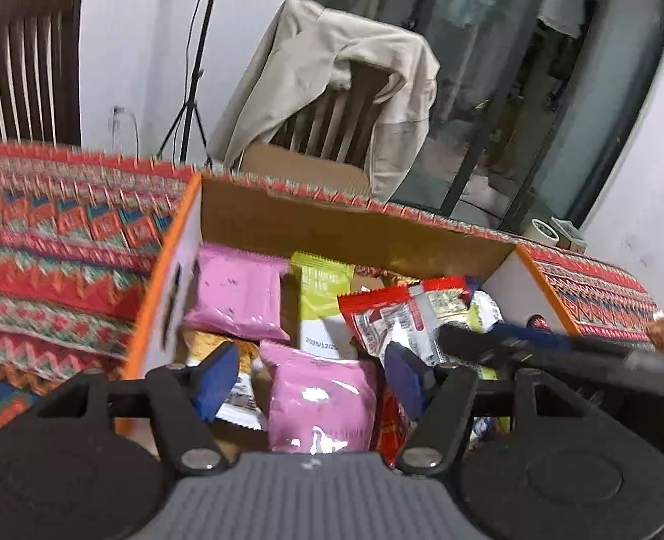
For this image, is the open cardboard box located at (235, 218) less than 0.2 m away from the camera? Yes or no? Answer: no
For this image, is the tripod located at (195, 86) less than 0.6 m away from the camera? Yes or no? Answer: no
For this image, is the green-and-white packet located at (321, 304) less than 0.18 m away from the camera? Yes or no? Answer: no
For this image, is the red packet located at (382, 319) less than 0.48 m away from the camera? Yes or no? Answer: yes
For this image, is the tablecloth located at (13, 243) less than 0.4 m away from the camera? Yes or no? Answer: yes
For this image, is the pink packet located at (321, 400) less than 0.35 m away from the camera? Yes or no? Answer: yes
